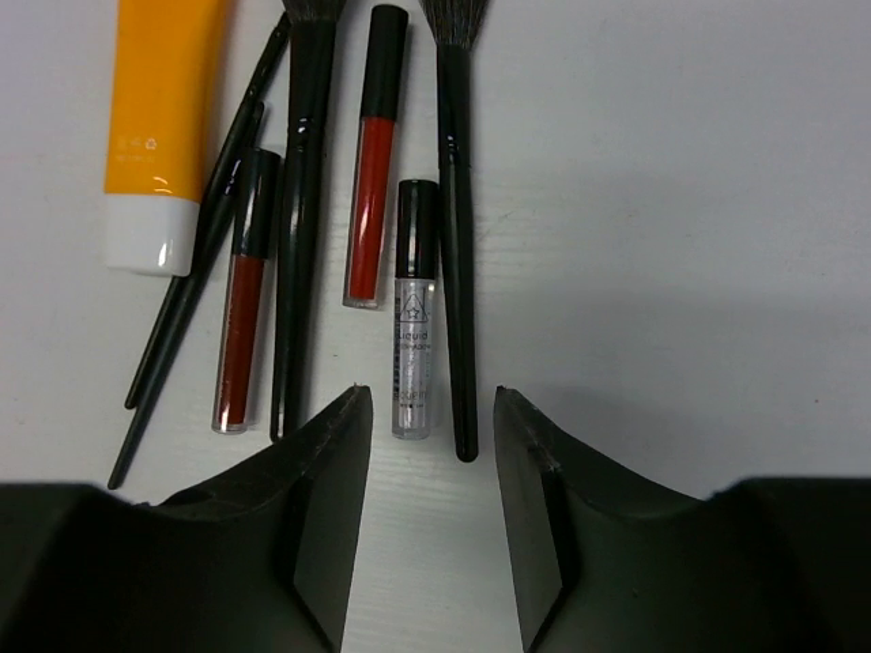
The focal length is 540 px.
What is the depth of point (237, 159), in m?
0.20
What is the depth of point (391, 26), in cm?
17.9
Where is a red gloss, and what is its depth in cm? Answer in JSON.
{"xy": [376, 129], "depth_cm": 18.2}
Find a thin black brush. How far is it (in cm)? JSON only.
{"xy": [452, 21], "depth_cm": 18.0}
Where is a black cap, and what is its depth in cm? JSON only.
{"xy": [385, 53], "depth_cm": 18.0}
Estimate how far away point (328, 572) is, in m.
0.09
